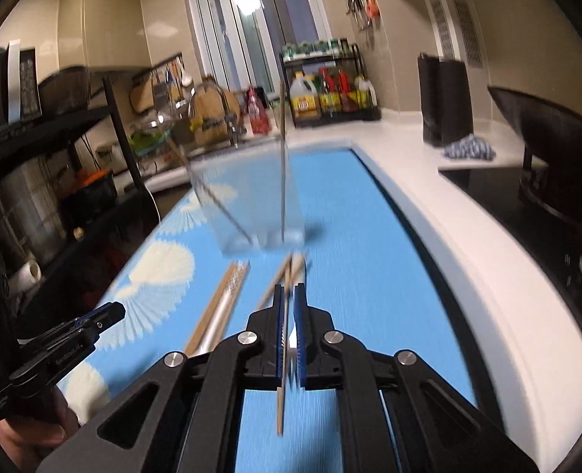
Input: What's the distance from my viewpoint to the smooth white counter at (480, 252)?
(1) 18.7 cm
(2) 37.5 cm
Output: (1)
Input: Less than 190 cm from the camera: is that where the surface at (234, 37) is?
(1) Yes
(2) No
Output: (1)
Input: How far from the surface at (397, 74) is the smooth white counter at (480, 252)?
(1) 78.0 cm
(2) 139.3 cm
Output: (1)
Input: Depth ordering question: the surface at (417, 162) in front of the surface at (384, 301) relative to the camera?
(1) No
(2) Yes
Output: (1)
